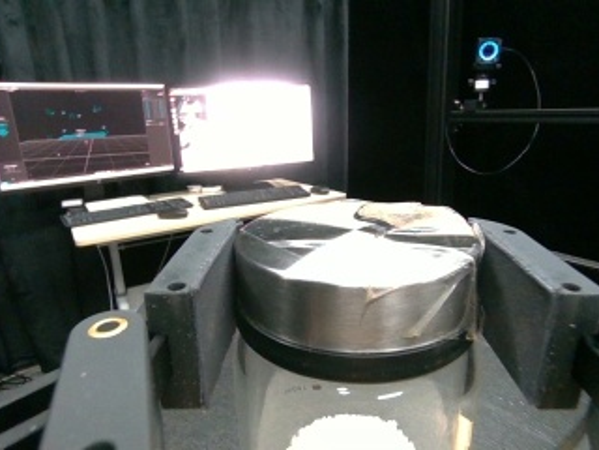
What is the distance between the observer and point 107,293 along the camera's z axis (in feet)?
5.715

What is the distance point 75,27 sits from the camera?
1.636m

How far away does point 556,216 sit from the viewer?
3.631 ft

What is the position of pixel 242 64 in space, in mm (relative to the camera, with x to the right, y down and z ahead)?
(-268, -756, 1926)

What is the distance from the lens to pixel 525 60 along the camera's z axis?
1150 millimetres

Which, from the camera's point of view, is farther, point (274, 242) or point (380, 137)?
point (380, 137)

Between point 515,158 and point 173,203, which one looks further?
point 173,203

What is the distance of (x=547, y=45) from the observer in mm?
1098

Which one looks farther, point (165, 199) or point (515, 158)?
point (165, 199)

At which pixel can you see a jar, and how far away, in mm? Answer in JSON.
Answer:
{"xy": [356, 310], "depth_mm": 76}

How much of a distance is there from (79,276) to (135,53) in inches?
38.00

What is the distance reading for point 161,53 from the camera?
1759 mm

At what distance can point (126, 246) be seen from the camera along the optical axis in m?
1.690

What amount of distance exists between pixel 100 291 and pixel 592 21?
1.947m

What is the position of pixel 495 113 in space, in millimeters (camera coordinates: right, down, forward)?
(578, -329, 1178)

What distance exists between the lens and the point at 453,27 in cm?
119.6

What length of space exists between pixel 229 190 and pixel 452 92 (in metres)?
0.979

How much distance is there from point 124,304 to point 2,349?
2.067 ft
